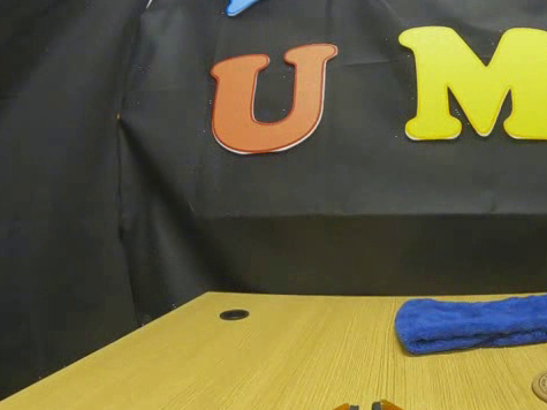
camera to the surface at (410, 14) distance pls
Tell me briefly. Close to 64.8 centimetres.
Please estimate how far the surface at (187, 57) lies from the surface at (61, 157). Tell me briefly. It's about 40.4 centimetres.
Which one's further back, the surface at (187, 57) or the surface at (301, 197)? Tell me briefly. The surface at (187, 57), I'd say.
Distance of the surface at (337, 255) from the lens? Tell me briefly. It's 68.8 centimetres away.
